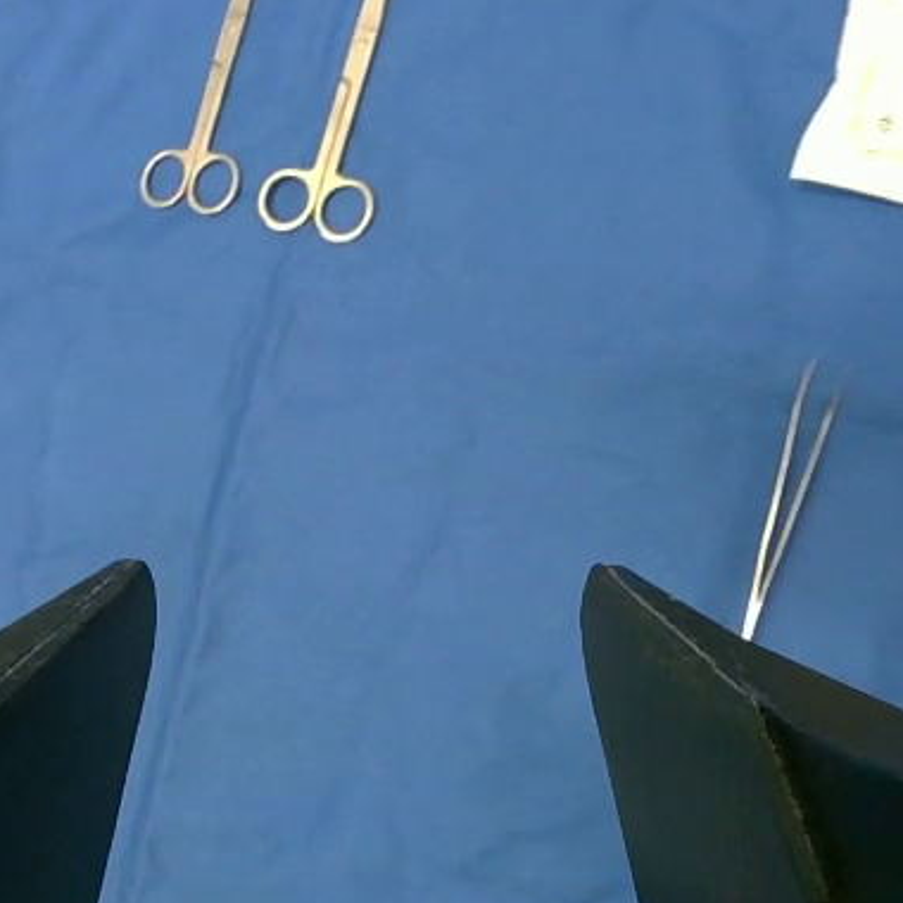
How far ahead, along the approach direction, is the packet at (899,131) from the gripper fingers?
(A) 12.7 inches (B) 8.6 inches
B
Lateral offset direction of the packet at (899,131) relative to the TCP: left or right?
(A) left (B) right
B
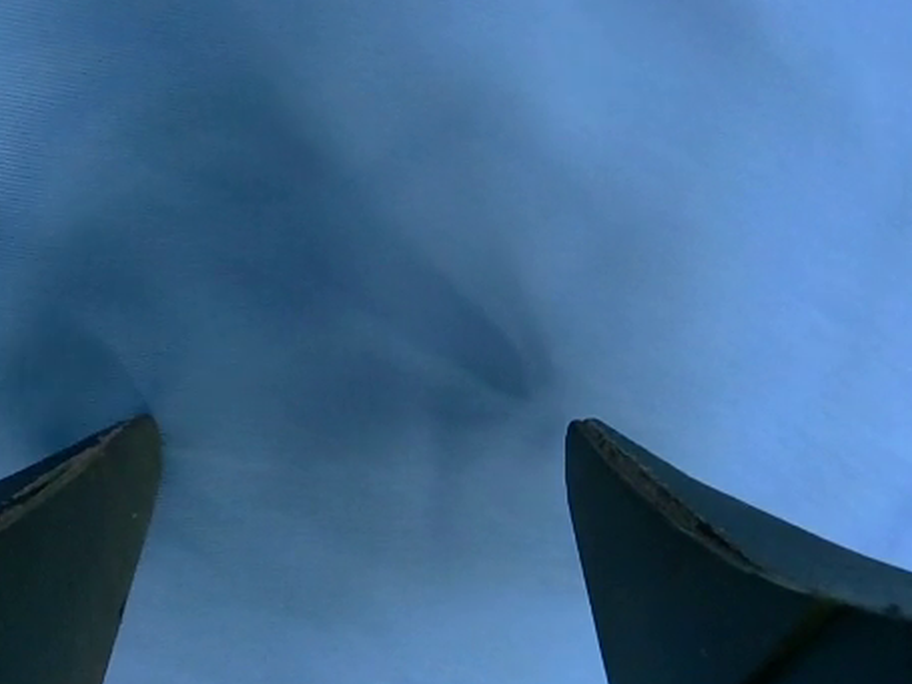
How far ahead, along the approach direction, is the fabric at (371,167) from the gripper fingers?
1.2 inches
